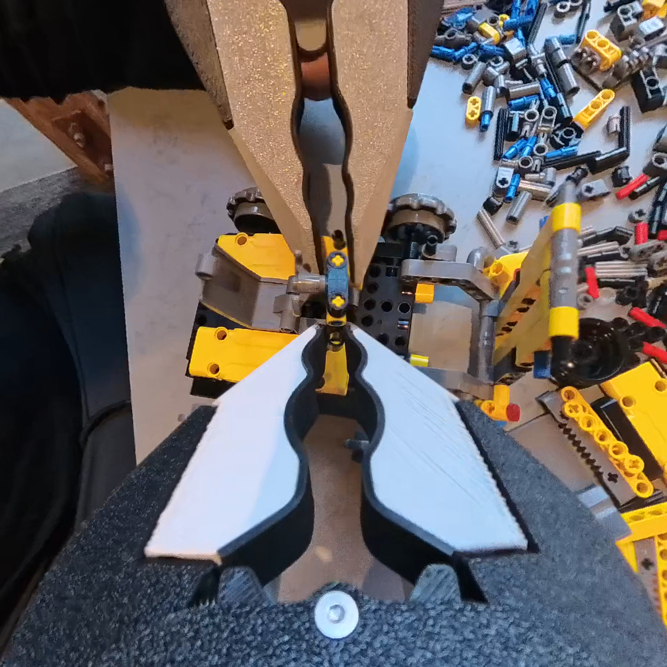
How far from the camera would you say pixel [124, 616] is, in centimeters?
5.1 cm

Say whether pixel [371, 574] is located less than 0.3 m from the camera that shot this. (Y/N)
Y

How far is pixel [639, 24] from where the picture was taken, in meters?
0.232 m

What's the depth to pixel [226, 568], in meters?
0.059 m

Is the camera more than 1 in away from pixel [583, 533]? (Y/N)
Y

